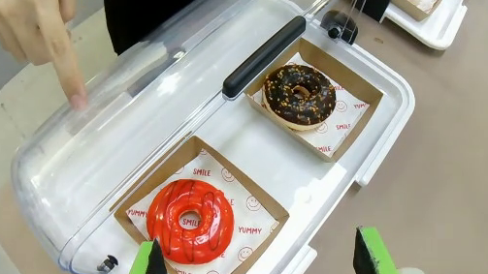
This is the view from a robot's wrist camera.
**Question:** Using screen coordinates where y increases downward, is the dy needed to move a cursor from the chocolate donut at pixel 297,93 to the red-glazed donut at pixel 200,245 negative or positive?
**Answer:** positive

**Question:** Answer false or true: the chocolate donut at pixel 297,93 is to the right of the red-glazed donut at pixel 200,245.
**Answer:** true

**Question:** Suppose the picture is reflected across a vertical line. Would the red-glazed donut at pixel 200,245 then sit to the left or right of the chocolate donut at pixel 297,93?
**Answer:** right

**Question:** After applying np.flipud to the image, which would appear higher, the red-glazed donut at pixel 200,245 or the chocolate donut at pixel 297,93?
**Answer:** the red-glazed donut

